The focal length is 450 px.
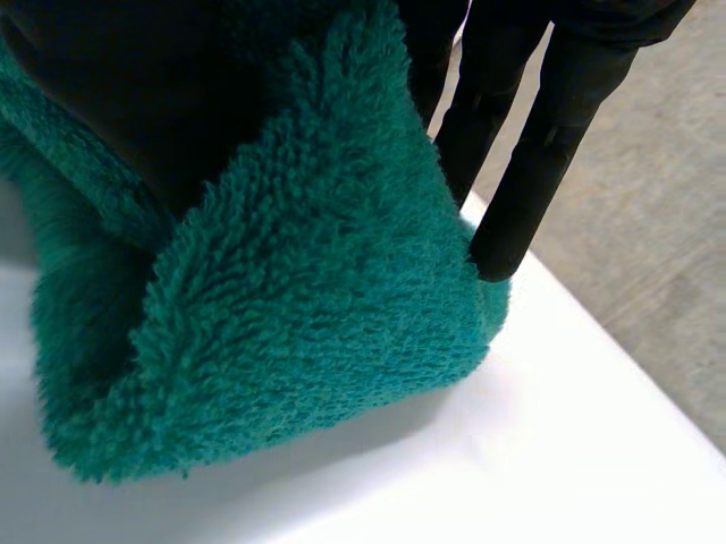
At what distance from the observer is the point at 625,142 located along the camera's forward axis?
656mm

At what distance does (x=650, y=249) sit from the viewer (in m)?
0.62

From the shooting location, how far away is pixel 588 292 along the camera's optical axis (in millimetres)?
660

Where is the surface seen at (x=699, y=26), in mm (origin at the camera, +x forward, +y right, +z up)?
(617, 473, 337)

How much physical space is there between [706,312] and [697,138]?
0.770 feet

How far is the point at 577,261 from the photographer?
26.60 inches

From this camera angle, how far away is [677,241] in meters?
0.60

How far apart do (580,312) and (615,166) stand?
0.23 meters

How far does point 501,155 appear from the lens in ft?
2.56

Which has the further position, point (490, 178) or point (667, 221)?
point (490, 178)

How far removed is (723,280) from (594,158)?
0.24 metres

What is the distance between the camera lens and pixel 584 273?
0.67 metres

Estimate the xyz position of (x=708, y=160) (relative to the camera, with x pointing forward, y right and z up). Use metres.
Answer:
(0.588, 0.464, 0.144)

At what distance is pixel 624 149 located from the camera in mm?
656

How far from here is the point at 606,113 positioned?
67.9cm

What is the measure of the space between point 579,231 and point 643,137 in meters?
0.16

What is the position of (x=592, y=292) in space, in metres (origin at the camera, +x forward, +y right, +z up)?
(0.656, 0.345, -0.036)

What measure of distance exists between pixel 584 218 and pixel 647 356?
21.6cm

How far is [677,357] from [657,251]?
144mm
